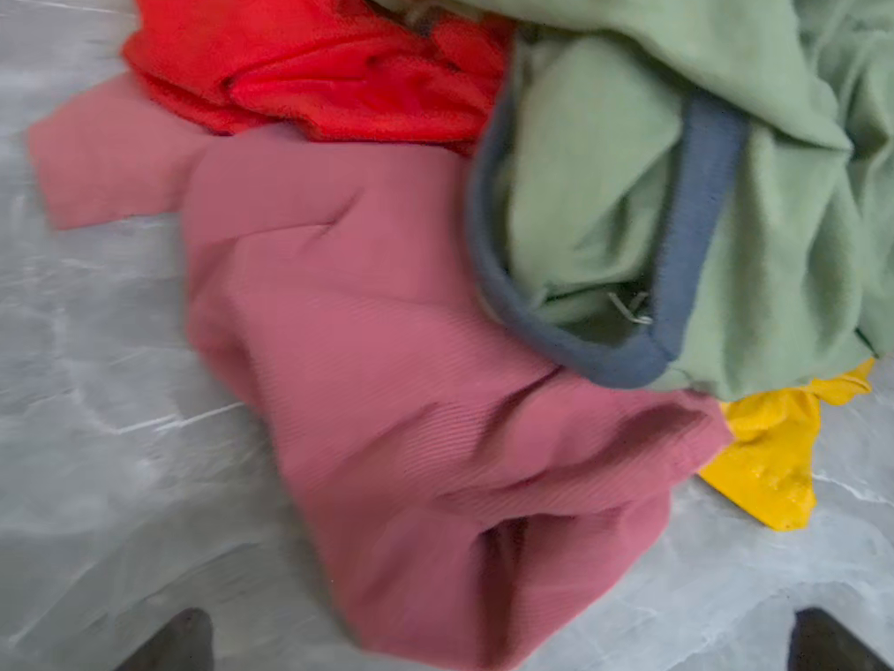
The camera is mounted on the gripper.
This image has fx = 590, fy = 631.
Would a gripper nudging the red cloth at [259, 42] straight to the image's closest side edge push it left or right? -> Left
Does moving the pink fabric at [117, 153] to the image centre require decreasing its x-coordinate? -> No
